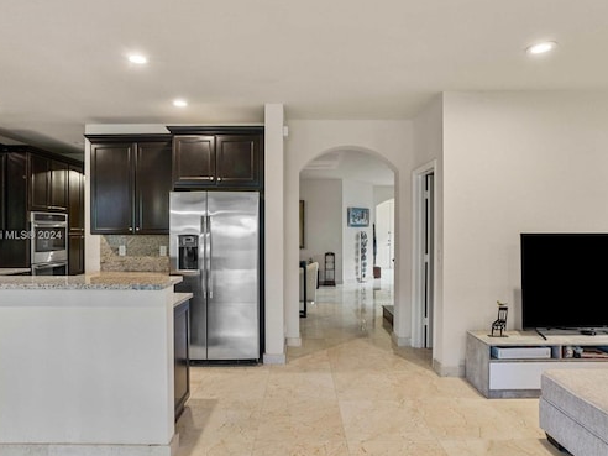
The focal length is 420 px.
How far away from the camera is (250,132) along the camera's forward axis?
4362 mm

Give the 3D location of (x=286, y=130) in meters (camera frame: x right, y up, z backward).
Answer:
(-0.19, 1.02, -4.43)

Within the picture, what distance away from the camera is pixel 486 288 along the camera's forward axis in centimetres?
389

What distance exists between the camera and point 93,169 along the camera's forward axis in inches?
183

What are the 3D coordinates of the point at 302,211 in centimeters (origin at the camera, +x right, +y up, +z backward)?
(-5, 41, -1080)

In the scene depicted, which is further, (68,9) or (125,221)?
(125,221)

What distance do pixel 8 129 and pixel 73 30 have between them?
11.0 feet

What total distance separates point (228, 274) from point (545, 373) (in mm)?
2801

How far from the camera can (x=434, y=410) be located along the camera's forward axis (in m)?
3.17

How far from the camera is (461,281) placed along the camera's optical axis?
3.89 metres

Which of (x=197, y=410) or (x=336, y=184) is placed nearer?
(x=197, y=410)

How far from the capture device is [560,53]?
3.06 metres

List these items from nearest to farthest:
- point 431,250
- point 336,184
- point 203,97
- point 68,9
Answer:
point 68,9
point 203,97
point 431,250
point 336,184

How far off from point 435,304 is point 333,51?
2.54 meters

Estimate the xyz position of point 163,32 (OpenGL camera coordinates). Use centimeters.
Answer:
(-90, 125, -270)

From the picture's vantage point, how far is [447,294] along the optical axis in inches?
154

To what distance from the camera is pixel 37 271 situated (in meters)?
5.22

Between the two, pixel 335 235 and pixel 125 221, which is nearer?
pixel 125 221

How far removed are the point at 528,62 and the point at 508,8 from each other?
95cm

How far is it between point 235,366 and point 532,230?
123 inches

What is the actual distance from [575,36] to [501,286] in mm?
2102

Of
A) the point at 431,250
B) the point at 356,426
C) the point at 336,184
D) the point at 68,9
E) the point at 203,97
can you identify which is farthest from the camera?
the point at 336,184

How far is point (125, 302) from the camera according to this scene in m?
2.48
